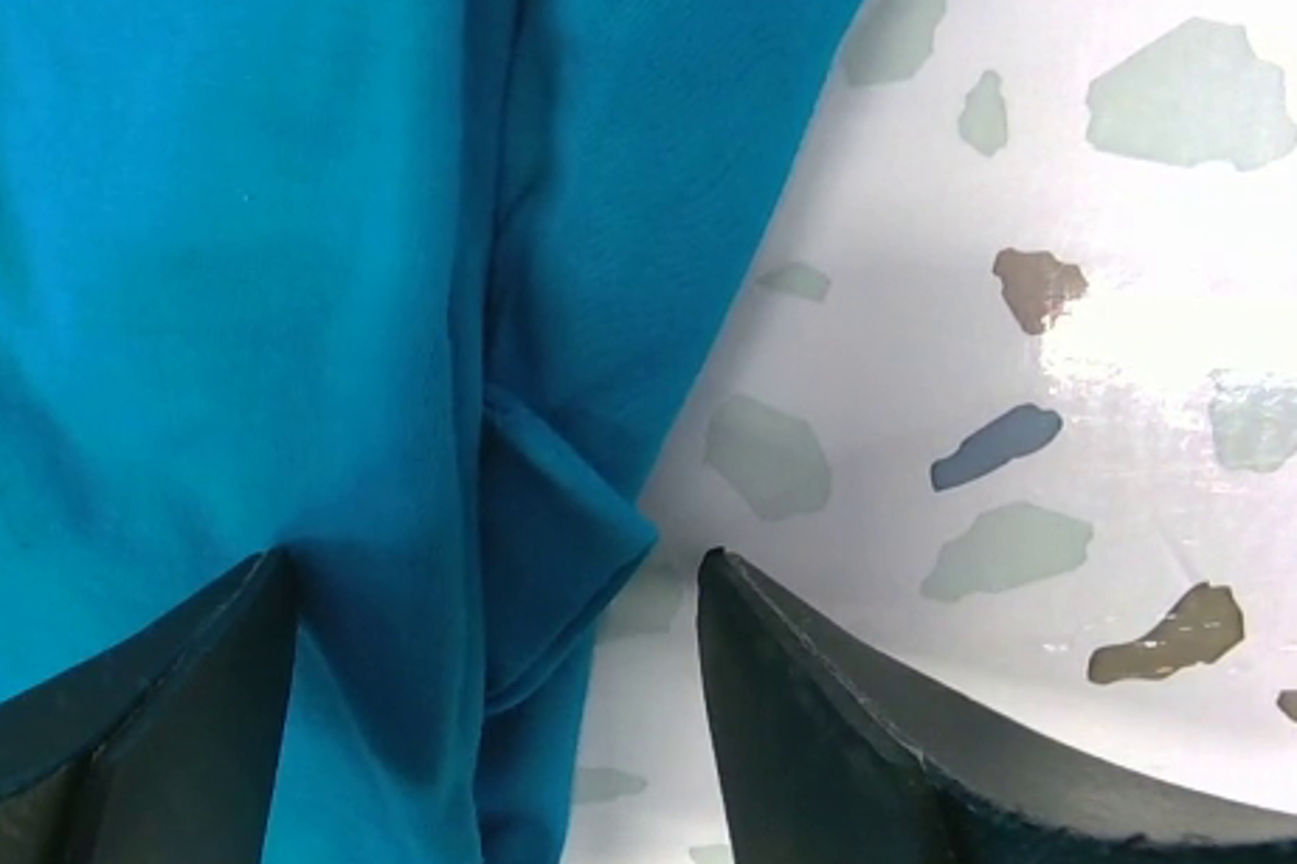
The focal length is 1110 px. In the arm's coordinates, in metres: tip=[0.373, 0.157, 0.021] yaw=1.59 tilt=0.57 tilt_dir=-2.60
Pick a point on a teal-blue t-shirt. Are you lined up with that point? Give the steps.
Teal-blue t-shirt: at (139, 170)
Spot straight below the gripper: (493, 581)
Gap right in the picture ~ -0.043 m
Gap up in the picture ~ 0.053 m
Picture right, in the arm's axes = (cos(yaw), sin(yaw)) = (cos(1.59), sin(1.59)) = (-0.019, 1.000)
Picture up, in the arm's axes = (-sin(yaw), cos(yaw)) = (-1.000, -0.019)
Move = gap right * picture right + gap up * picture up = -0.043 * (-0.019, 1.000) + 0.053 * (-1.000, -0.019) = (-0.052, -0.044) m
New position = tip + move = (0.373, 0.157) + (-0.052, -0.044) = (0.321, 0.113) m
Length of the move = sqrt((-0.052)**2 + (-0.044)**2) = 0.068 m
Lined up (within 0.02 m)? 0.068 >= 0.02, so no
